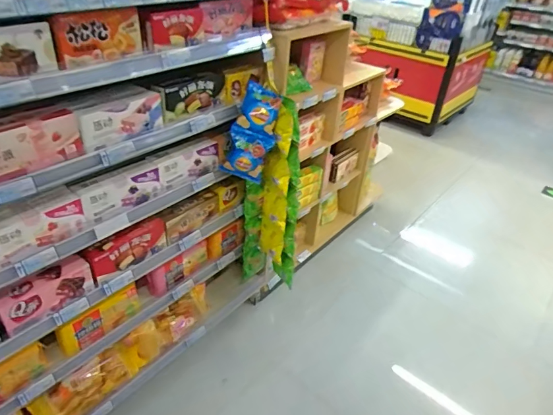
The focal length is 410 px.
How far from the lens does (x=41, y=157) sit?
36.47 inches

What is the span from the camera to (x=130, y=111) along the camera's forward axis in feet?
3.526

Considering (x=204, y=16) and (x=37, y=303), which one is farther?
(x=204, y=16)

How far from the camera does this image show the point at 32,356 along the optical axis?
45.15 inches

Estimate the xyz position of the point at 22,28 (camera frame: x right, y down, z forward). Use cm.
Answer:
(-50.0, -35.4, 80.8)

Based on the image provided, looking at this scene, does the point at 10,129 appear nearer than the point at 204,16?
Yes

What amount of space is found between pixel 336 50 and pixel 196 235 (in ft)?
3.090

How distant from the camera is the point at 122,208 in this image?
45.89 inches

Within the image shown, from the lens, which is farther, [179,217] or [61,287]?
[179,217]

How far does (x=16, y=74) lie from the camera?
834 millimetres

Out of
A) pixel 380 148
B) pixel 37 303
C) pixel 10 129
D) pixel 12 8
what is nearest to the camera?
pixel 12 8

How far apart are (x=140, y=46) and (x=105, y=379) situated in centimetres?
104.6

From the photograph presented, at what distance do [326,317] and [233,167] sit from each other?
1046 mm

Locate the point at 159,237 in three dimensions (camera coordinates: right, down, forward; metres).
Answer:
(-0.376, 0.096, 1.334)

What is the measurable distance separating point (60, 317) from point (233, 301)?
765mm

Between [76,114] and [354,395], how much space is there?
1.418 meters

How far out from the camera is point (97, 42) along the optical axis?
3.148 ft

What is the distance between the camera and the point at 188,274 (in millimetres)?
1551

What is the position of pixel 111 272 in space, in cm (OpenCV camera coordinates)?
(-48.8, 19.1, 122.4)

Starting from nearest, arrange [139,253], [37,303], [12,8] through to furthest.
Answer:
[12,8]
[37,303]
[139,253]

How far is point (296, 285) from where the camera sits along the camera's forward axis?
2.228 meters

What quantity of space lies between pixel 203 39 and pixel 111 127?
36.6 cm

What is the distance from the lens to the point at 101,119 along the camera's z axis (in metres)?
1.021
